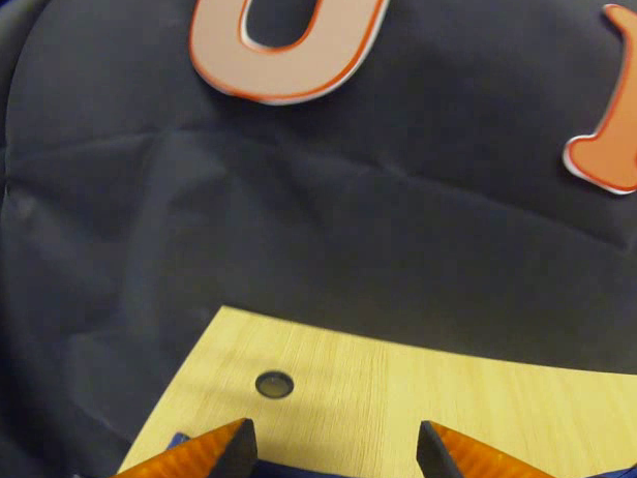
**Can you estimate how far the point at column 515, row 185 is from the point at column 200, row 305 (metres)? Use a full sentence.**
The Euclidean distance from the point at column 200, row 305 to the point at column 515, row 185 measures 0.544 metres.

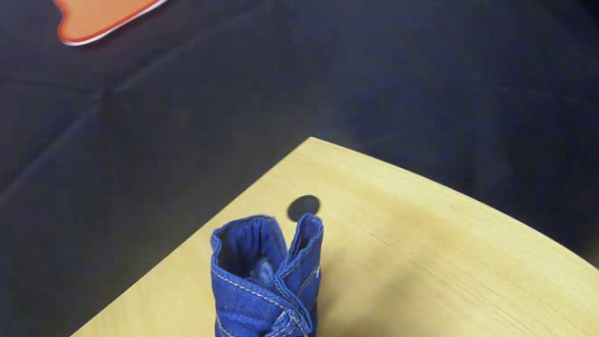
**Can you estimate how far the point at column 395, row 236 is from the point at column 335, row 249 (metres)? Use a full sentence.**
The Euclidean distance from the point at column 335, row 249 to the point at column 395, row 236 measures 0.078 metres.

